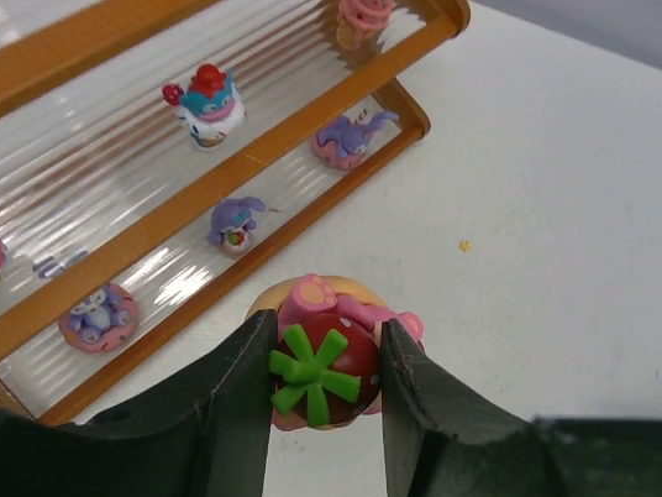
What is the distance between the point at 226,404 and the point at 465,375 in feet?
1.57

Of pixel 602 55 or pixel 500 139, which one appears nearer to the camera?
pixel 500 139

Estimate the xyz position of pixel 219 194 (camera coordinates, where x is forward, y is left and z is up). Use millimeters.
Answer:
(332, 75, 36)

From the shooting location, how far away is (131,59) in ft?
1.12

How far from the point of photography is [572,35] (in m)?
0.72

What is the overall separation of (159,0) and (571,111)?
61.5 centimetres

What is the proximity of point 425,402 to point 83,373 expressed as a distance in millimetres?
413

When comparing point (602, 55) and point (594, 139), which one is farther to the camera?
point (602, 55)

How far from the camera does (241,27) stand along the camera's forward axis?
1.234ft

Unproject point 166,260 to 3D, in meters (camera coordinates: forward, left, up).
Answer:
(0.462, 0.155, -0.011)

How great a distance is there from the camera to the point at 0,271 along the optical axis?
0.852 feet

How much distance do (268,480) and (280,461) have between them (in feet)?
0.06

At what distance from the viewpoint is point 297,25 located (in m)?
0.39

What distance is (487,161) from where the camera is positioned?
0.60 m

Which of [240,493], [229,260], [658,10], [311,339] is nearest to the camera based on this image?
[240,493]

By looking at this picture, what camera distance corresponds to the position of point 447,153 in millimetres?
588

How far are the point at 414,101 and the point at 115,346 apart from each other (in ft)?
1.29

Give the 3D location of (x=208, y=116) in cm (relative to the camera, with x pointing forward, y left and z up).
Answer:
(29.0, 7.2, 7.7)

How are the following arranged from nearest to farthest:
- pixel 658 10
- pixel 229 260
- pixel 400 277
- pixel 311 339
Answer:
pixel 311 339, pixel 229 260, pixel 400 277, pixel 658 10

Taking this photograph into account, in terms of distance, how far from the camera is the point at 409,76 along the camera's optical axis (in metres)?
0.60

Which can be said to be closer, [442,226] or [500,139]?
[442,226]

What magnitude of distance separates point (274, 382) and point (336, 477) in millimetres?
369

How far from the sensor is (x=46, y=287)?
0.29 m
